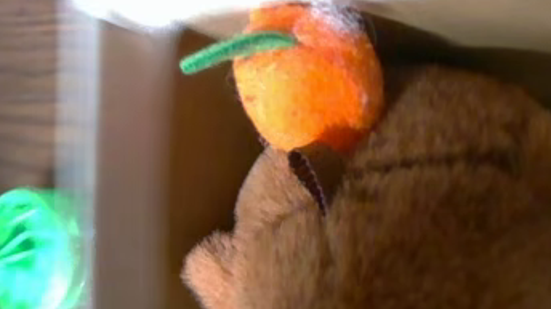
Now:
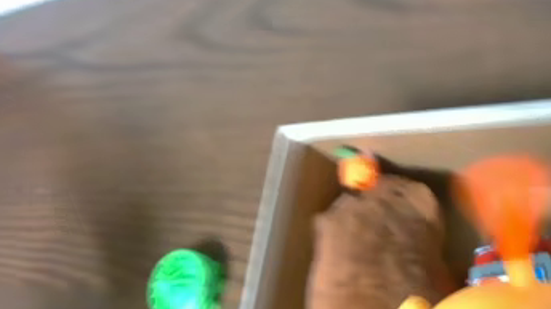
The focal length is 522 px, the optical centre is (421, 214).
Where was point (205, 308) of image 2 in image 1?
[74, 296]
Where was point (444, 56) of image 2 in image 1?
out of view
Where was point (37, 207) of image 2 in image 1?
out of view
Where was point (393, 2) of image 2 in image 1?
out of view
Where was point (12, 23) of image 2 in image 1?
out of view
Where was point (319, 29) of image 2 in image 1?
out of view
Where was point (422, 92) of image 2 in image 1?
out of view
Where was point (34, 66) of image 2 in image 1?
out of view
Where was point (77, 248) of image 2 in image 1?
out of view
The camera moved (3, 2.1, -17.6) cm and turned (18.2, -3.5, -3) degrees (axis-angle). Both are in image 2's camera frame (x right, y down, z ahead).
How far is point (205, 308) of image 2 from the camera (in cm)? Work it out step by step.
Match in image 1: (74, 296)
Lens distortion: small
With the camera's turn undone = (74, 296) rotated by (-18.2, 3.5, 3) degrees = (78, 454)
Parallax in y = 454 - 308 = 146 px
Pixels from centre = 454 - 214 = 240 px
Depth = (focal length * move down - pixels from centre * move ahead) / parallax = (522 * 2.1 - 240 * (-17.6)) / 146 = (1096.2 - (-4224)) / 146 = 5320.2 / 146 = 36.4 cm
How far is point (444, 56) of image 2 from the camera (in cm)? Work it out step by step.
Match in image 1: out of view, so can't triangulate
Depth ≈ 35.6 cm
